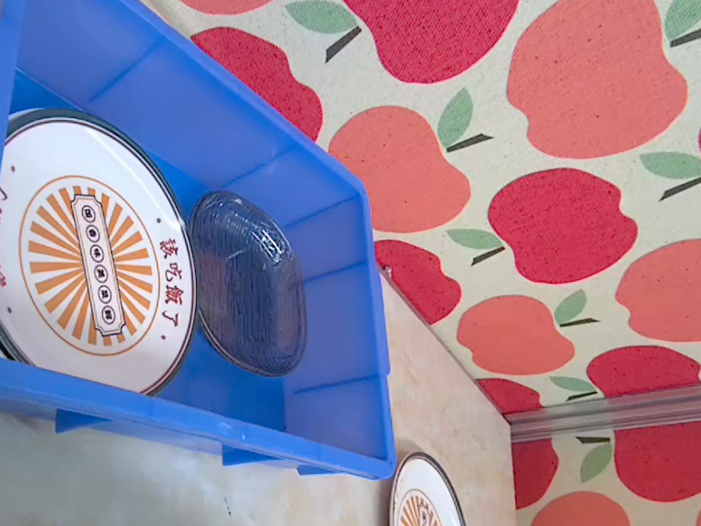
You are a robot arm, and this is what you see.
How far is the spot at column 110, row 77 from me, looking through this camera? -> approximately 15.8 inches
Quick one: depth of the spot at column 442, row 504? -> approximately 29.5 inches
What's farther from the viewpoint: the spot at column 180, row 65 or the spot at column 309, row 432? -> the spot at column 309, row 432
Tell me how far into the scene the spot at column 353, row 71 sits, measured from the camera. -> approximately 25.8 inches
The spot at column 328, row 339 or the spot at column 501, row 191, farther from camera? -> the spot at column 501, row 191
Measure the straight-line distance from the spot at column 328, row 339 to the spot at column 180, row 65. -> approximately 9.9 inches
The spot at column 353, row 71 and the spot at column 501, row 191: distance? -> approximately 9.0 inches
